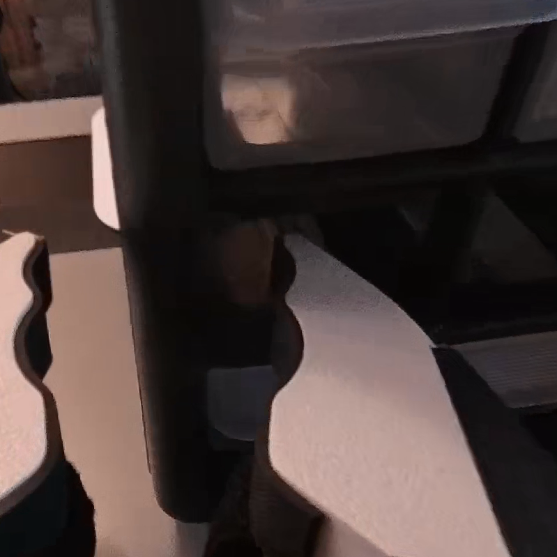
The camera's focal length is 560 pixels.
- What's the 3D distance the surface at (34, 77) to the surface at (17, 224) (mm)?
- Approx. 2285 mm.
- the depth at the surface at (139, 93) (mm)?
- Approx. 83 mm.
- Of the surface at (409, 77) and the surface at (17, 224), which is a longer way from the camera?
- The surface at (17, 224).
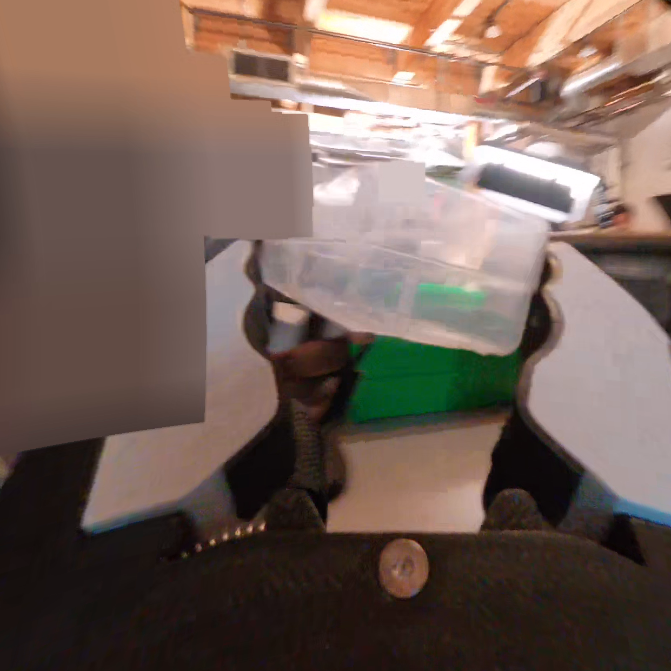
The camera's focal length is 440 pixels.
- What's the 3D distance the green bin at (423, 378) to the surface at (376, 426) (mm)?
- Approx. 76 mm.
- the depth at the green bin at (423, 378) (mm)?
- Approx. 514 mm.
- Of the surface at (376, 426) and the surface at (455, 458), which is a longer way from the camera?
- The surface at (376, 426).
